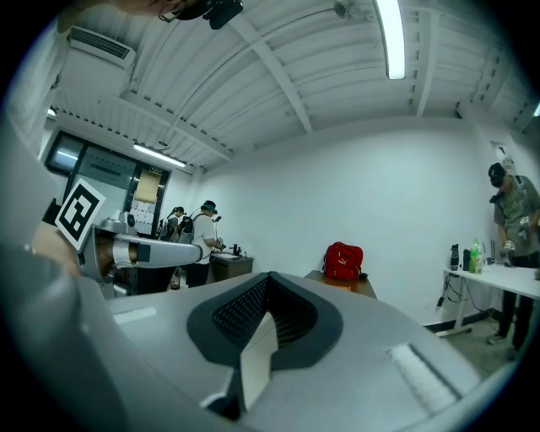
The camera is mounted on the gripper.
3D distance between the red fabric bag located at 342,259 and the spot at 245,146: 2.52 m
3D distance between the spot at 364,138 and the spot at 229,180: 2.37 m
3D distance between the spot at 245,99 and the spot at 280,171: 1.15 m
3D distance between the spot at 330,159 and the spot at 324,233: 0.94 m
front-most of the red fabric bag located at 342,259, the spot at 229,180: the red fabric bag located at 342,259
depth of the spot at 245,99: 1.38 m
